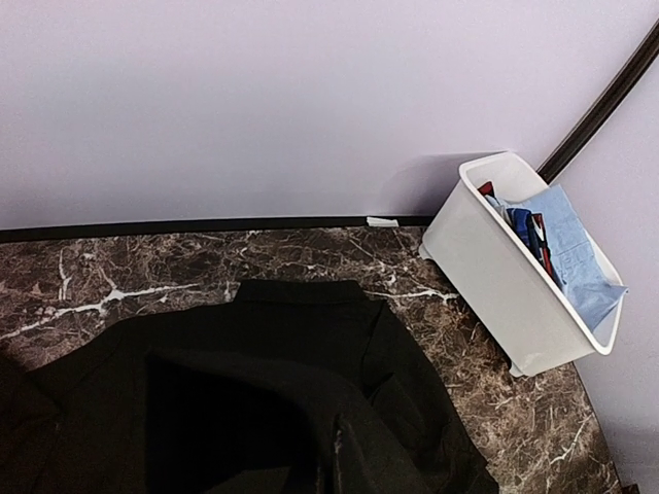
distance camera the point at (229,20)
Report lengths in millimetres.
roughly 273 mm
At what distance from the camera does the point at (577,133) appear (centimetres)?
roughly 58.0 cm
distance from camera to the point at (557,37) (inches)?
roughly 14.9 in
